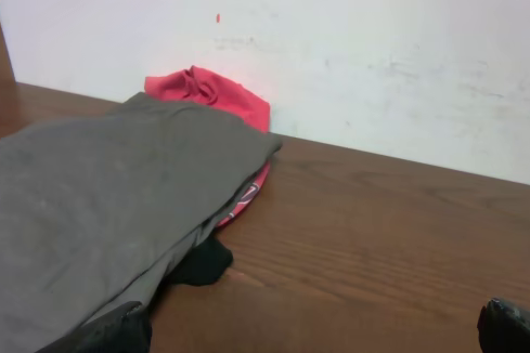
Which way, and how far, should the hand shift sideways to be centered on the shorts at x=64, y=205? Left 22.6 centimetres.
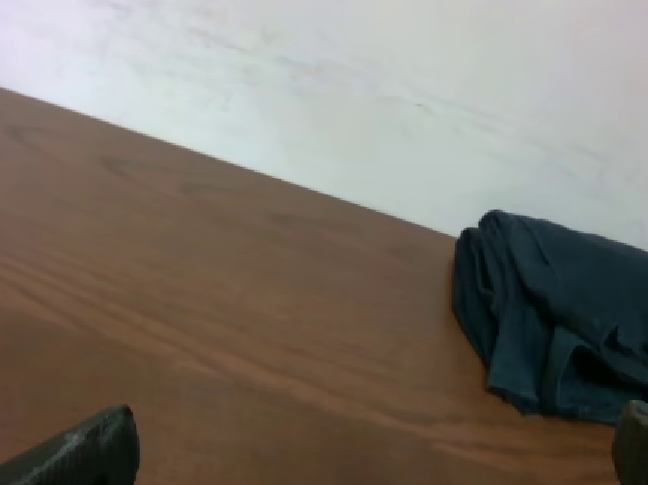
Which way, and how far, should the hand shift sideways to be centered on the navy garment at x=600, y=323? Right 17.4 centimetres.
